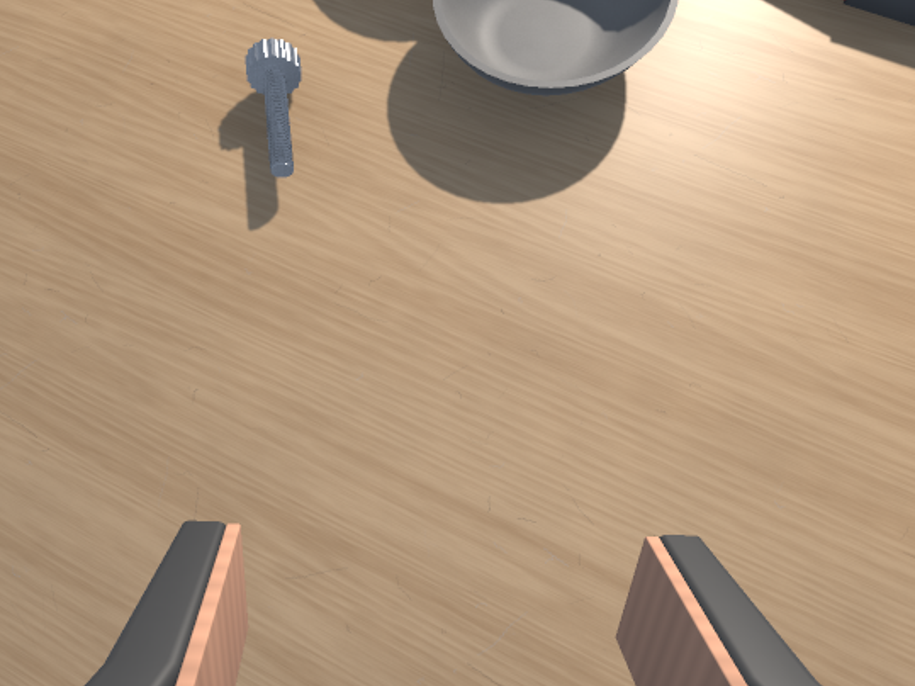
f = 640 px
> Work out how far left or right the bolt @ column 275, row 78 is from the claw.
With respect to the gripper tips, the lateral displacement of the bolt @ column 275, row 78 is 50 millimeters to the left.
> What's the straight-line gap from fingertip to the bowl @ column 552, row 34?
The gap from the gripper tips to the bowl @ column 552, row 34 is around 279 millimeters.
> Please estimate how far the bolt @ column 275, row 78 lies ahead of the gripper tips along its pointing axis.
The approach depth from the fingertips to the bolt @ column 275, row 78 is about 247 millimeters.
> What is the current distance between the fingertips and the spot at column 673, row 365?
Distance from the claw tips to the spot at column 673, row 365 is estimated at 194 millimeters.
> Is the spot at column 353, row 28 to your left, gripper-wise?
Yes.
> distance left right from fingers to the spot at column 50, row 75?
Laterally, the spot at column 50, row 75 lies away from the gripper tips by 164 millimeters to the left.
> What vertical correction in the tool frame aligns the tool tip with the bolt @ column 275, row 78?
In the gripper's frame, the bolt @ column 275, row 78 sits relative to its pointing line, up or down, at 51 millimeters up.
